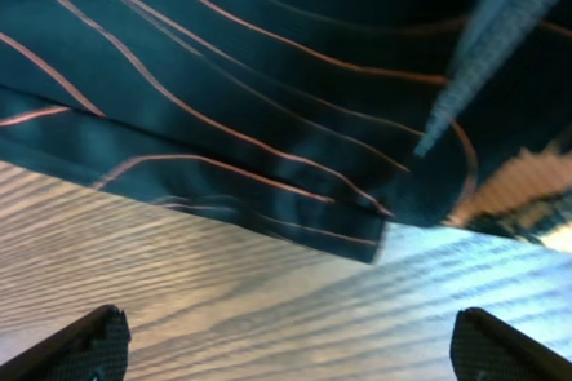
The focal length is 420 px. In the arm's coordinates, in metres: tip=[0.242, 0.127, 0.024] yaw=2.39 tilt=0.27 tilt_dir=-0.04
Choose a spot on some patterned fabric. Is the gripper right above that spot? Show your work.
Patterned fabric: pixel (211, 79)
Spot straight below the gripper: (309, 245)
Error right in the image ≈ -0.025 m
Error up in the image ≈ 0.045 m
Image right, in the arm's axes = (cos(yaw), sin(yaw)) = (cos(2.39), sin(2.39)) = (-0.731, 0.683)
Image up, in the arm's axes = (-sin(yaw), cos(yaw)) = (-0.683, -0.731)
Move = error right × image right + error up × image up = -0.025 × (-0.731, 0.683) + 0.045 × (-0.683, -0.731) = (-0.012, -0.050) m
Target = tip + move = (0.242, 0.127) + (-0.012, -0.050) = (0.230, 0.077) m
Length of the move = √((-0.012)² + (-0.050)²) = 0.051 m
Lined up (within 0.02 m)? 0.051 ≥ 0.02, so no
